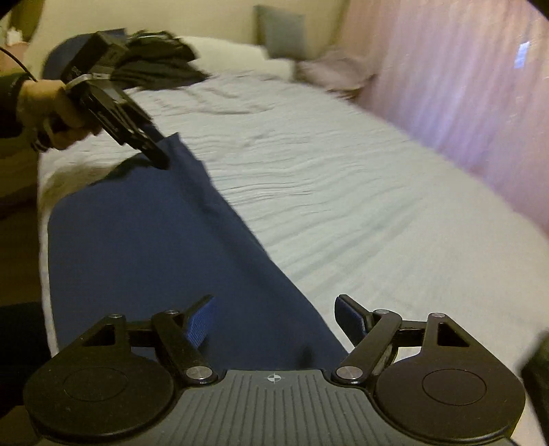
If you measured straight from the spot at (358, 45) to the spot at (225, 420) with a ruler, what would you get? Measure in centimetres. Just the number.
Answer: 221.7
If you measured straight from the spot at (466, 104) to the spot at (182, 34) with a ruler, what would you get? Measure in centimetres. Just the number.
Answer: 180.2
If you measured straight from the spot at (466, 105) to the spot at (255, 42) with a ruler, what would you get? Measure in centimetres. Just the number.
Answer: 146.9
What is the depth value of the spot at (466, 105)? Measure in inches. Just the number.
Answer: 43.5
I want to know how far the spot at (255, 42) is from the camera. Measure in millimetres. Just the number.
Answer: 1348
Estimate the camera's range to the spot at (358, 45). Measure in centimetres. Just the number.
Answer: 147.8
